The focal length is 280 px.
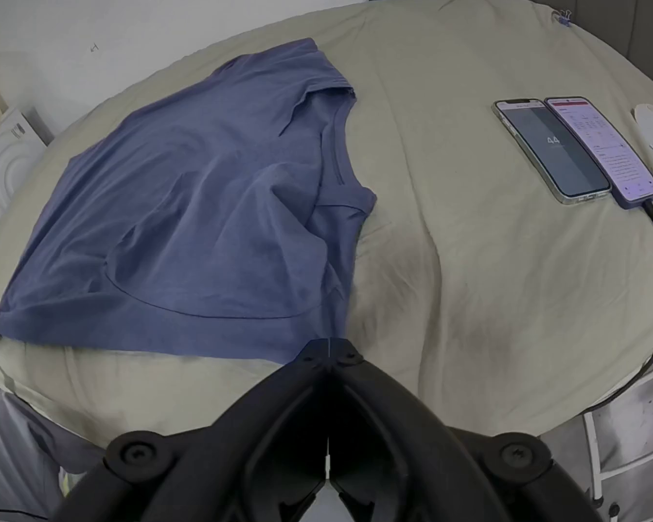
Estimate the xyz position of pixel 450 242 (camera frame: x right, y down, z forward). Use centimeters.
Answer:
(8.4, -1.1, 17.7)

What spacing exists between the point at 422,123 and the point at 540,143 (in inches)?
4.86

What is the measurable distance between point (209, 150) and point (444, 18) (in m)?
0.554

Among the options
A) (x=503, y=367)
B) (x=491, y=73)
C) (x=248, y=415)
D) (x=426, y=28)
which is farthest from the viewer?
(x=426, y=28)

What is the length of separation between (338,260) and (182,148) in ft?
0.865

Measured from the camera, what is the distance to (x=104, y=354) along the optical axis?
0.193 m

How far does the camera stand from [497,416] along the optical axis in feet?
0.392

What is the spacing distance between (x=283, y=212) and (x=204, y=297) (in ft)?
0.282

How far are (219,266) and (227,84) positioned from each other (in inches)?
13.91

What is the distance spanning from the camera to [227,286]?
0.613 ft

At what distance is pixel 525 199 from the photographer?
178 millimetres

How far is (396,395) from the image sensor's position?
7.3 cm

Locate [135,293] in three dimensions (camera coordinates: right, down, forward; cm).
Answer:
(-17.1, 3.4, 21.1)

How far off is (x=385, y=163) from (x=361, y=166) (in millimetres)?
22

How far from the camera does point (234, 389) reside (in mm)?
162

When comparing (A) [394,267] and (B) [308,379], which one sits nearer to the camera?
(B) [308,379]

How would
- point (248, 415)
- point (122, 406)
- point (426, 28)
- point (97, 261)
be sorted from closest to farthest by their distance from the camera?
point (248, 415)
point (122, 406)
point (97, 261)
point (426, 28)

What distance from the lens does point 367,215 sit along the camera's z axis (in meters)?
0.202

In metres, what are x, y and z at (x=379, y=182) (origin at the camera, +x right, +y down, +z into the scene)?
(0.044, -0.064, 0.217)

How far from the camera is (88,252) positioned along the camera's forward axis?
0.246 m

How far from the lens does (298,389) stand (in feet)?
0.260

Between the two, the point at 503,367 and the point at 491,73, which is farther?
the point at 491,73

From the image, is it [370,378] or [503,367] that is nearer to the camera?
[370,378]
